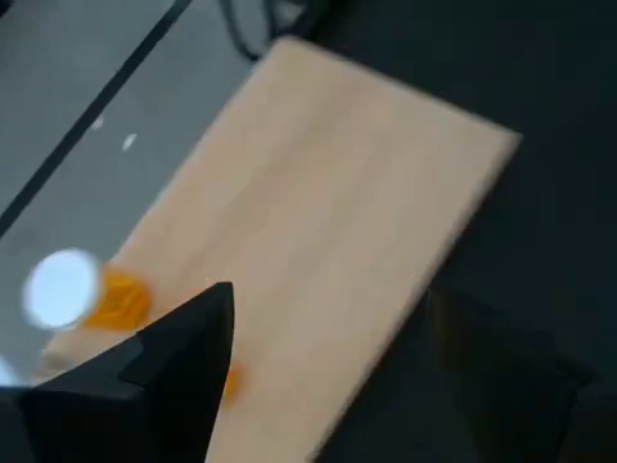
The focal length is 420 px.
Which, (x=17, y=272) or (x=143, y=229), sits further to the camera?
(x=17, y=272)

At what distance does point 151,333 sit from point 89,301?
173 mm

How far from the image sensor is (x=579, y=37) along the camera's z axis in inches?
13.48

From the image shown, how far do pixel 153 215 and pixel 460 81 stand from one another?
0.27 metres

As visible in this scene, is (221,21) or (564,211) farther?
(221,21)

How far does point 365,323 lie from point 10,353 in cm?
148.9

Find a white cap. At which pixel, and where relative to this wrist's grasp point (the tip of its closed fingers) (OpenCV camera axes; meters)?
(84, 292), offset (-0.130, 0.014, 0.114)

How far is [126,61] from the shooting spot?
5.309 feet

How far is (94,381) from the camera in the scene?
59 mm

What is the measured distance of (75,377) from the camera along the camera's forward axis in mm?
60

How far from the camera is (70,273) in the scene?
22.8cm

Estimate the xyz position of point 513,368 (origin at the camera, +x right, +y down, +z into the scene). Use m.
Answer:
(0.035, 0.024, 0.072)

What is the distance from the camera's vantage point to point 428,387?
0.28 meters

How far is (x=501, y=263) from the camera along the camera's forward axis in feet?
0.97

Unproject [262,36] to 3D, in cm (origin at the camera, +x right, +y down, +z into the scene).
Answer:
(-16.1, -68.1, 145.2)

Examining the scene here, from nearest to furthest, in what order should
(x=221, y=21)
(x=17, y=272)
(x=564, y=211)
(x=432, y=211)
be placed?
(x=432, y=211)
(x=564, y=211)
(x=17, y=272)
(x=221, y=21)

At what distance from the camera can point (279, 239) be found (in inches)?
11.17

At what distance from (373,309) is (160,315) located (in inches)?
5.66
